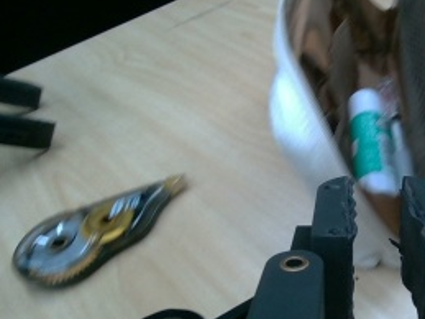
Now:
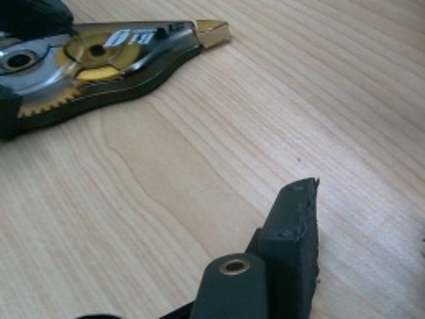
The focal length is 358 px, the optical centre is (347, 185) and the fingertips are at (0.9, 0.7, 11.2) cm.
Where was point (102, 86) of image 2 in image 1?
[115, 242]
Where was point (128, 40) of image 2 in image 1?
[125, 205]
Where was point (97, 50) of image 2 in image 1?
[107, 218]
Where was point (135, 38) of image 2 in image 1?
[129, 203]
